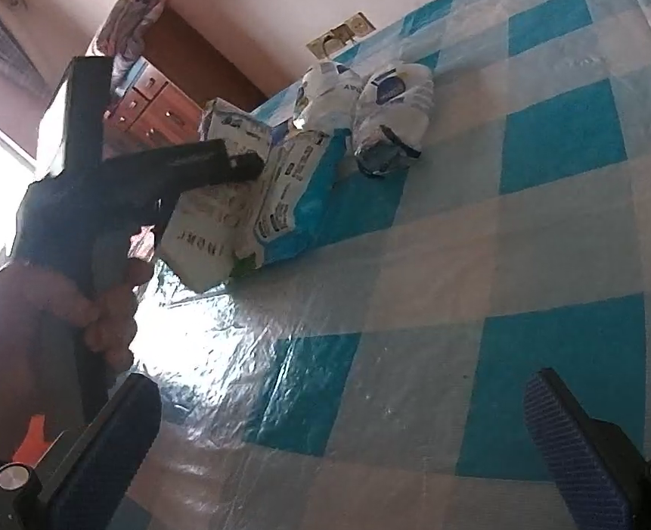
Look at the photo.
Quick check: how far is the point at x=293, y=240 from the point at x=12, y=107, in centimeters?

That's roughly 306.3 cm.

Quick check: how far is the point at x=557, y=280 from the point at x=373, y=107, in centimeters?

That's roughly 18.1 cm.

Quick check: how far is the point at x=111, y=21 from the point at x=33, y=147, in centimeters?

That's roughly 124.5 cm.

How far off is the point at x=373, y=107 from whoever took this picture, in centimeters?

I'd estimate 28.0 cm.

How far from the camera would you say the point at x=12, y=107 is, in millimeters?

That's 2365 mm.

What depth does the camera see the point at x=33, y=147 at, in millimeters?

Around 2482 mm.

